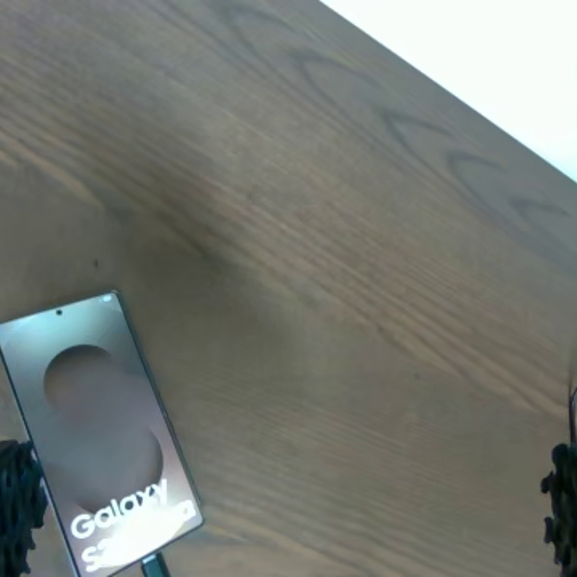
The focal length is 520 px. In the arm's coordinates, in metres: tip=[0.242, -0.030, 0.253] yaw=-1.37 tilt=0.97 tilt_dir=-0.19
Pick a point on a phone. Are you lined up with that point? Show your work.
Phone: pixel (95, 415)
Spot straight below the gripper: (86, 498)
Error right in the picture: about -0.003 m
Error up in the picture: about 0.046 m
Picture right, in the arm's axes = (cos(yaw), sin(yaw)) = (cos(-1.37), sin(-1.37)) = (0.199, -0.980)
Picture up, in the arm's axes = (-sin(yaw), cos(yaw)) = (0.980, 0.199)
Move = error right * picture right + error up * picture up = -0.003 * (0.199, -0.980) + 0.046 * (0.980, 0.199) = (0.044, 0.012) m
New position = tip + move = (0.242, -0.030) + (0.044, 0.012) = (0.286, -0.018) m
Length of the move = sqrt(0.044^2 + 0.012^2) = 0.046 m
Lined up (within 0.02 m)? 0.046 >= 0.02, so no
